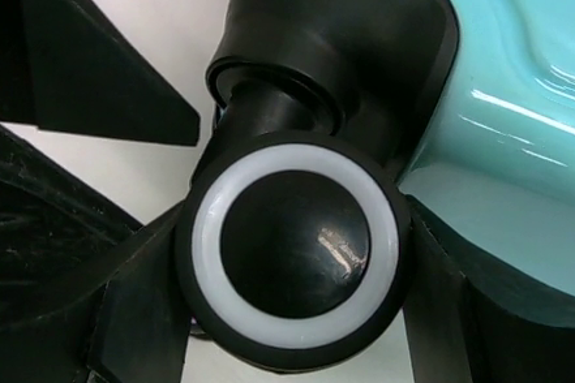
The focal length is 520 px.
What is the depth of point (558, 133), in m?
0.138
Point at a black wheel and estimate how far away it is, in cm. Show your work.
Location: (294, 259)
Endpoints: (288, 370), (295, 132)
Span in the image = sqrt((295 - 288)^2 + (370 - 132)^2) = 238 px
Physical span: about 5.4 cm
Depth = focal length * physical span / span in the image = 520 * 5.4 / 238 = 11.8 cm
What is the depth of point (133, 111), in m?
0.195
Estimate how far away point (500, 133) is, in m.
0.140
